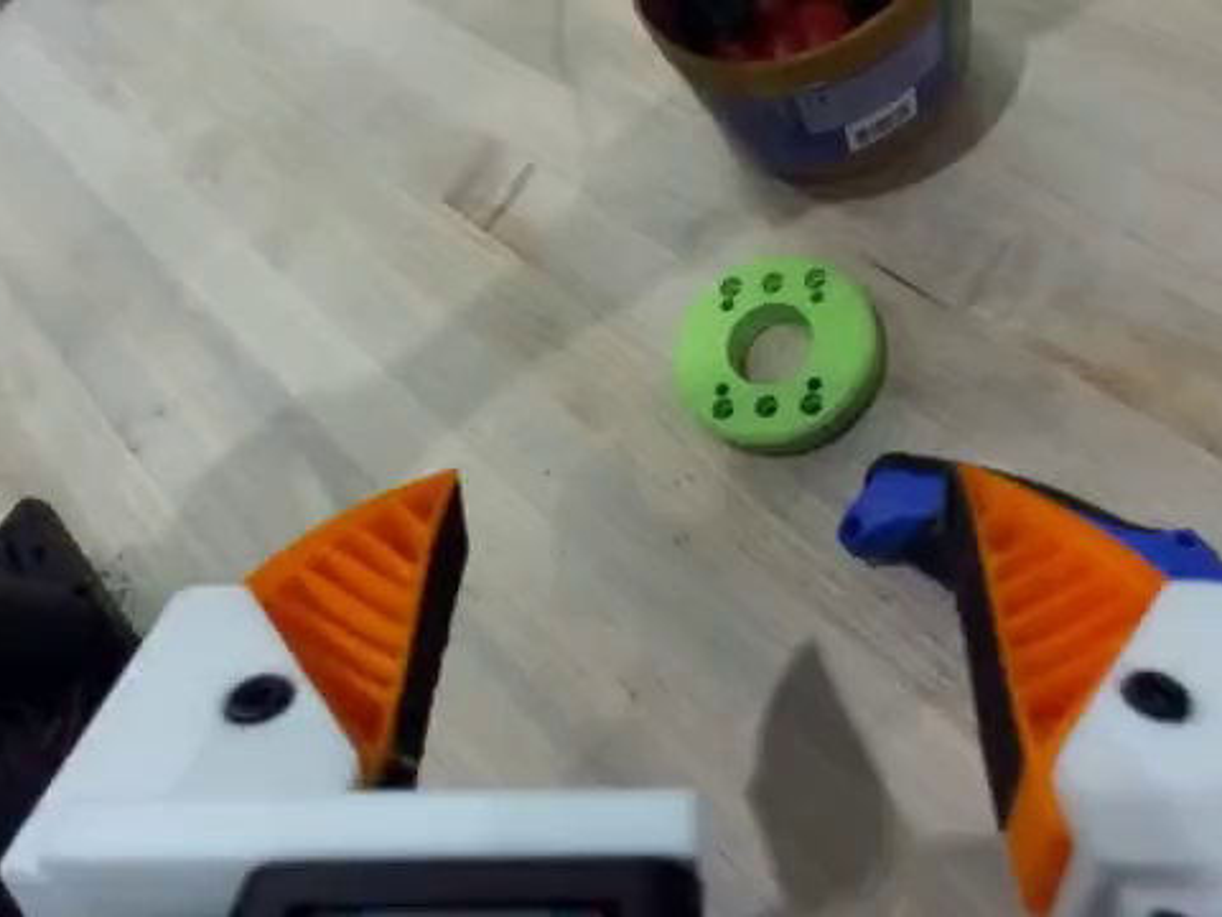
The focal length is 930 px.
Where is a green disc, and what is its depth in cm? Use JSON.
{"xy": [782, 416], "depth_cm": 38.3}
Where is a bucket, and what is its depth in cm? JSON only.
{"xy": [828, 110], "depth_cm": 36.8}
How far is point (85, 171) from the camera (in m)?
0.656
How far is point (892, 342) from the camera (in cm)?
39.7
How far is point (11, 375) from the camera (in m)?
0.615
